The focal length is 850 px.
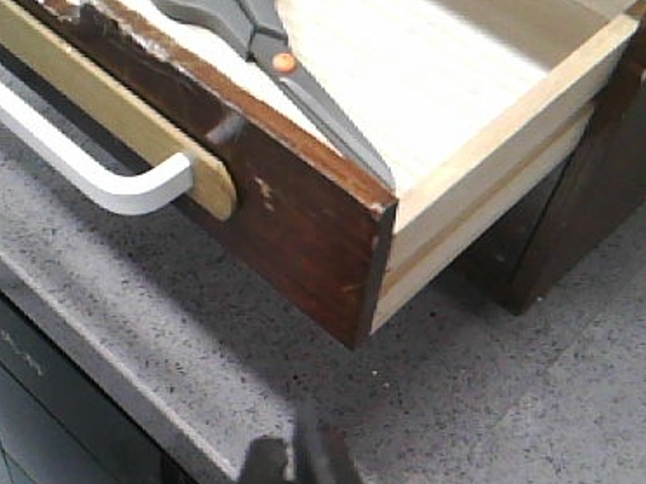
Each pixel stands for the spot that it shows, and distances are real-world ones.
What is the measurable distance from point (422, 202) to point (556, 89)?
0.075m

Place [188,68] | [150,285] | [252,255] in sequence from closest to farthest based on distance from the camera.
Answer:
1. [188,68]
2. [252,255]
3. [150,285]

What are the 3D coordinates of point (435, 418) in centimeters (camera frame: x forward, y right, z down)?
(40.8, 5.3, 8.4)

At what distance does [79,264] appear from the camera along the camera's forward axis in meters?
0.440

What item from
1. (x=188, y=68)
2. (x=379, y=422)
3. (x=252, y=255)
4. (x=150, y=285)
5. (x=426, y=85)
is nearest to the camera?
(x=188, y=68)

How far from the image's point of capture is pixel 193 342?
0.419 meters

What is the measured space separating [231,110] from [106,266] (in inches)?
8.02

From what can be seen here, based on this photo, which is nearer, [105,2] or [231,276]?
[105,2]

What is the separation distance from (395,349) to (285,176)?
18.9 cm

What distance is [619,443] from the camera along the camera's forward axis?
0.414 metres

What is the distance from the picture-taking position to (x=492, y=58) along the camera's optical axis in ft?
1.290

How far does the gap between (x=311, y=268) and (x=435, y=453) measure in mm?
153

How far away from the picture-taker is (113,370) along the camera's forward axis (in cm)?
41.2

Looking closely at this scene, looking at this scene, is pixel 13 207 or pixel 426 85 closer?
pixel 426 85

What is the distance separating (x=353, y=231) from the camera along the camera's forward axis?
0.838 feet

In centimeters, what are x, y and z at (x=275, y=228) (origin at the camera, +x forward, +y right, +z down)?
(28.7, -1.6, -0.5)

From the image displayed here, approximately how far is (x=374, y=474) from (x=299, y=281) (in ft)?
0.430

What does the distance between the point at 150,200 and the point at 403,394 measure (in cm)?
18.2

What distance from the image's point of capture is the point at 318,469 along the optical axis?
9.9 centimetres

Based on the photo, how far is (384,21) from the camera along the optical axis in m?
0.403

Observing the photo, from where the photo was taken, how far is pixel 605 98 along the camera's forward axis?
352 mm

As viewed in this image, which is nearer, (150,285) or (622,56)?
(622,56)

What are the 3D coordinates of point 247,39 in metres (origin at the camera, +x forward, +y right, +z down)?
(0.379, -0.033, -0.089)
